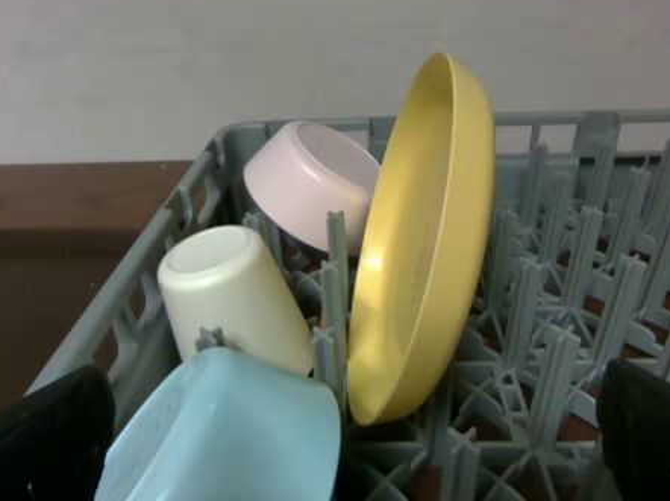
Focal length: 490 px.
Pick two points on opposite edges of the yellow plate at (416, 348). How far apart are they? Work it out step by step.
Real size ~ 14.4 cm
Opposite edges: (385, 420), (463, 68)
Size in pixels = sqrt((463 - 385)**2 + (420 - 68)**2) = 361 px
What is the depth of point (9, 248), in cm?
46.1
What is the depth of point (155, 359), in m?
0.27
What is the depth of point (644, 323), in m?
0.34
